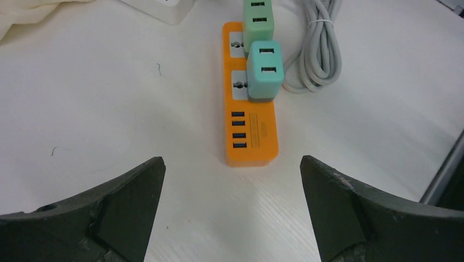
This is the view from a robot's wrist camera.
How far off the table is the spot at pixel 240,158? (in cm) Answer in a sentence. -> Its height is 3 cm.
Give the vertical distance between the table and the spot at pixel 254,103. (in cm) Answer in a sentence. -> Its height is 3 cm.
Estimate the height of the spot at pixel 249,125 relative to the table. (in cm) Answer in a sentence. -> It's 3 cm up.
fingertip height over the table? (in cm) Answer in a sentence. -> I'd estimate 9 cm.
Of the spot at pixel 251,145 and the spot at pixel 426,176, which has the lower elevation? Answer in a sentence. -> It's the spot at pixel 426,176.
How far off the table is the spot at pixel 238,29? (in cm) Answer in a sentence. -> It's 3 cm up.
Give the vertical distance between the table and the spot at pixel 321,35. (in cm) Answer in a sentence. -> Its height is 2 cm.
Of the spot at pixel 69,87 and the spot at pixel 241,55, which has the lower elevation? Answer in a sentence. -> It's the spot at pixel 69,87.
